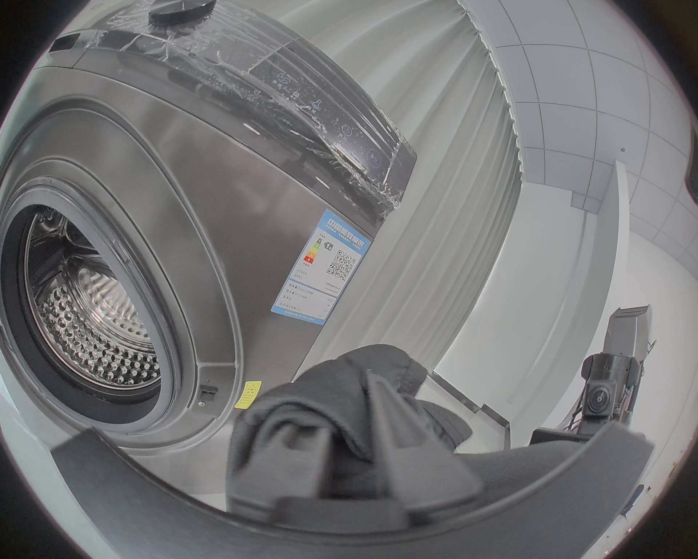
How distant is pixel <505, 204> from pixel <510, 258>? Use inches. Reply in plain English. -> Measured in 3D, the distance from pixel <510, 258> to pixel <505, 204> is 27.8 inches.
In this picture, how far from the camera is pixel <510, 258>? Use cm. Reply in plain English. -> In this image, the depth of pixel <510, 258> is roughly 184.8 centimeters.
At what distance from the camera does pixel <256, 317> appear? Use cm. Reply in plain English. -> Along the camera's viewing axis, pixel <256, 317> is 16.6 centimeters out.
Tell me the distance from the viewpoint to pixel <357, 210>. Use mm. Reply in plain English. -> Along the camera's viewing axis, pixel <357, 210> is 180 millimeters out.
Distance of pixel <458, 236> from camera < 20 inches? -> No.
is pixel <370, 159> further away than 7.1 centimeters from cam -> Yes.
